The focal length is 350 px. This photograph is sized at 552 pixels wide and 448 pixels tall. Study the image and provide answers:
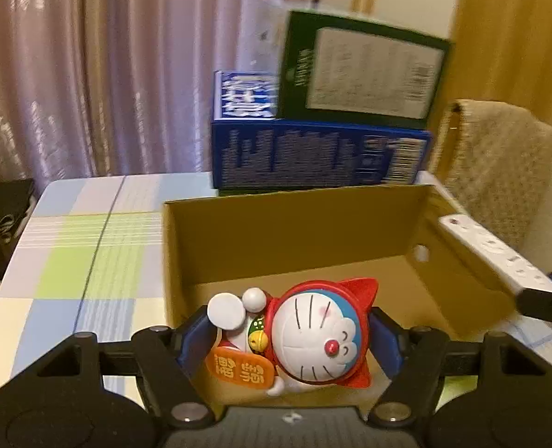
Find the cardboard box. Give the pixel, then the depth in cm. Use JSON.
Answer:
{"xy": [291, 231], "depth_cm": 40.3}

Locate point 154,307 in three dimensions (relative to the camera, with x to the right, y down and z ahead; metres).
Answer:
(-0.146, 0.099, 0.389)

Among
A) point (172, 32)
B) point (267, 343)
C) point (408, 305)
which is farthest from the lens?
point (172, 32)

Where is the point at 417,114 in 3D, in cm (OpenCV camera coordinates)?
(17.5, -13.8, 39.2)

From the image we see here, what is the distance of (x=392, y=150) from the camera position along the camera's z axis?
0.42 meters

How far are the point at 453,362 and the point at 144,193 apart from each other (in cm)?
55.7

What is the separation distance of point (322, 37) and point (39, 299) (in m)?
0.46

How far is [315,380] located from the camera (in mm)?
122

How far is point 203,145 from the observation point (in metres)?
1.46

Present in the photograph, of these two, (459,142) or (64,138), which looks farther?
(64,138)

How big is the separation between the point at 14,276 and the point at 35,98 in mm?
1141

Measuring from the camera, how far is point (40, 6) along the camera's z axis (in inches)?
35.09

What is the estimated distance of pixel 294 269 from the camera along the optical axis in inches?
17.73

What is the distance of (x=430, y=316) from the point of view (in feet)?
1.36

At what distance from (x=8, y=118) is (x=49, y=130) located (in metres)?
0.23

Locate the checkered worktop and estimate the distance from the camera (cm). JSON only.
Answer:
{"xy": [82, 253], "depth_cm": 43.8}

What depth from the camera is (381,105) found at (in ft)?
1.24

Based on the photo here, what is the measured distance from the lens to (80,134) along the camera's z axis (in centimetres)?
126.8

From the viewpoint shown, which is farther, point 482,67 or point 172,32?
point 172,32
